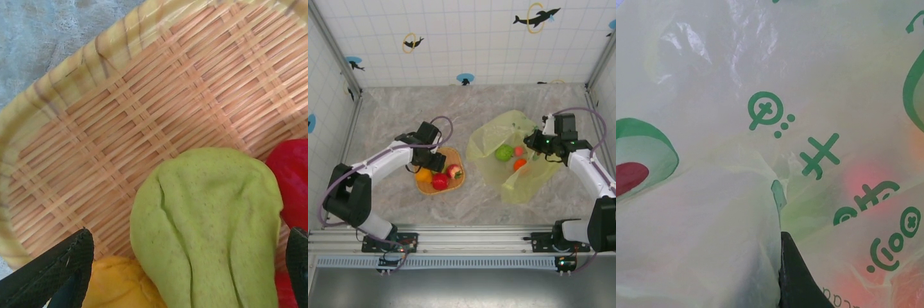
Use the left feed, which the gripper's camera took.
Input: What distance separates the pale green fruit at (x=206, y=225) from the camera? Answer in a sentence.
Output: The distance between the lens and the pale green fruit at (x=206, y=225) is 94 mm.
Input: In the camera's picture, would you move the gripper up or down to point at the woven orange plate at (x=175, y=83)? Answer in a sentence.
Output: Going by the hand-eye camera, the hand must shift toward the woven orange plate at (x=175, y=83) up.
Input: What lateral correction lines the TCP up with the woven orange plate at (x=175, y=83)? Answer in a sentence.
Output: In the left-right direction, the woven orange plate at (x=175, y=83) is displaced from the claw by 7 mm left.
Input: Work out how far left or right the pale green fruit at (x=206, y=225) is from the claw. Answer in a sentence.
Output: Measured sideways from the fingers, the position of the pale green fruit at (x=206, y=225) is 6 mm right.
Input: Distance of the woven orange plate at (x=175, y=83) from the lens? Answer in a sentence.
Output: From the viewpoint of this photo, the woven orange plate at (x=175, y=83) is 126 mm away.
